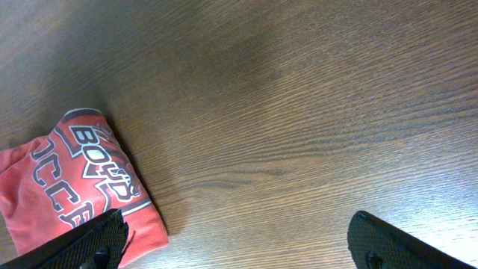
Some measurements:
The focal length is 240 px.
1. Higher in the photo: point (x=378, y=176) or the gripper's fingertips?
point (x=378, y=176)
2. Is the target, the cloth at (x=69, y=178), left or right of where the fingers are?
left
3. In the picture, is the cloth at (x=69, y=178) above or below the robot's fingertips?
above
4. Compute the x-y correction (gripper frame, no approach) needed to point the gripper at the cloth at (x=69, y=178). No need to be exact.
left by 0.18 meters, down by 0.08 meters
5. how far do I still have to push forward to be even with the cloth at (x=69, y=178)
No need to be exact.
0.14 meters
